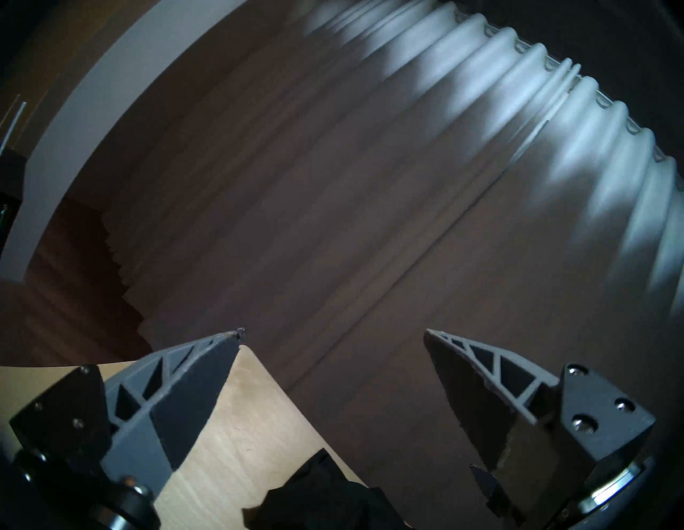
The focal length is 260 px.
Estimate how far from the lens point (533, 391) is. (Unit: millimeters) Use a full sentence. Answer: From where the picture was taken, point (533, 391) is about 61 millimeters away.
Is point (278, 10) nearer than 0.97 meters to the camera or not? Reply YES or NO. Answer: NO
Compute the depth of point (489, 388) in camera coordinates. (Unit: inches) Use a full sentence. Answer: The estimated depth of point (489, 388) from the camera is 2.7 inches.
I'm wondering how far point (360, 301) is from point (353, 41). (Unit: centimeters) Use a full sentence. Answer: Between point (353, 41) and point (360, 301), the distance is 153.4 centimeters.
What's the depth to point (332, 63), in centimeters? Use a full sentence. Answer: Point (332, 63) appears at a camera distance of 138.6 centimeters.
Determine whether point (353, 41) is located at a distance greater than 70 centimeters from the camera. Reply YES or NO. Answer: YES
